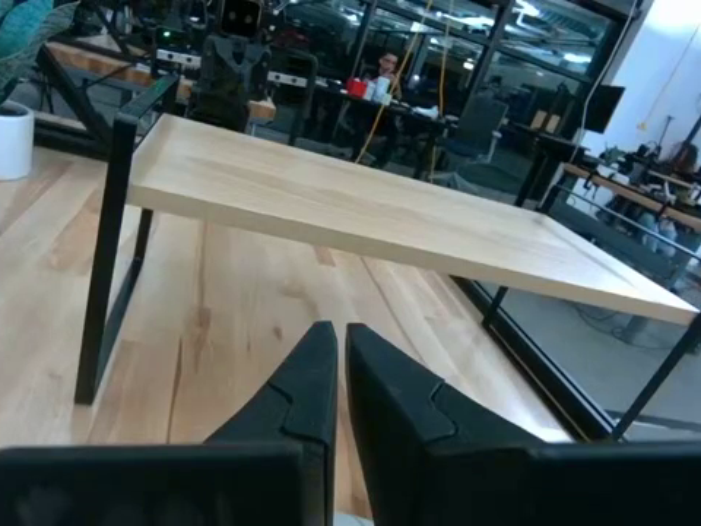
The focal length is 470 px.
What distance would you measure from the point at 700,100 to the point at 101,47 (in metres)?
4.19

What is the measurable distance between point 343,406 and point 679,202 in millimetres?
3554

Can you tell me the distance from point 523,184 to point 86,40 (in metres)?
3.86

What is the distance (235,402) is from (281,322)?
0.12 m

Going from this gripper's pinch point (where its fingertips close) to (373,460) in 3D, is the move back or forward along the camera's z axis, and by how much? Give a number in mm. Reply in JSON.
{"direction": "back", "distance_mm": 27}

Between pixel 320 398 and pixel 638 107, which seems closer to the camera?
pixel 320 398

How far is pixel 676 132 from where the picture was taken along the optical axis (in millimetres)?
3918

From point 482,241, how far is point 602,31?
16.901ft

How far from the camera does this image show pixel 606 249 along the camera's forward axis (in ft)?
11.10

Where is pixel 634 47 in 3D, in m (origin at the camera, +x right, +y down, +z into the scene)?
(2.377, -1.813, 4.200)

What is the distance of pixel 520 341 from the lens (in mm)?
536

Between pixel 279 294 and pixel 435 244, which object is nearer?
pixel 435 244

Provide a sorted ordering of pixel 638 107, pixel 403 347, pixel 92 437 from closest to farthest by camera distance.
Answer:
pixel 92 437 < pixel 403 347 < pixel 638 107

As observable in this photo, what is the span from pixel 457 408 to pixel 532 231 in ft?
1.27

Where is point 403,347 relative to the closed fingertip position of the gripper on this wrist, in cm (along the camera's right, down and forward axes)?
(5.1, 6.5, 36.7)

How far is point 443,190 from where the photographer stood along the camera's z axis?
0.47 meters

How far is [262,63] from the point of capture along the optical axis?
1.769 feet

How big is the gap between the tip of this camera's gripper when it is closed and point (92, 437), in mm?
229

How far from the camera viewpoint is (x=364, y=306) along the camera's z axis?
0.53m

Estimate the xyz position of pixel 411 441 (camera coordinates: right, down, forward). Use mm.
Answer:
(8, 24, 64)

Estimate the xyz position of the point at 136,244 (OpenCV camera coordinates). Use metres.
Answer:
(-0.212, -0.018, 0.451)

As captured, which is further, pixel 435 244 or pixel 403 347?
pixel 403 347

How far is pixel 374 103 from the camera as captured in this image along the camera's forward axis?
4.36 metres

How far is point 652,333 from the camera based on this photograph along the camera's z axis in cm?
319.6

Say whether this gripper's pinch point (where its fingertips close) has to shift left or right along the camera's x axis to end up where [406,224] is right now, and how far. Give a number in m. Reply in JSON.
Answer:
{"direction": "right", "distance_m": 0.037}

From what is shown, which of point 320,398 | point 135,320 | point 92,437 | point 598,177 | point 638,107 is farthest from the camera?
point 638,107

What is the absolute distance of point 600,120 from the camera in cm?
381.8
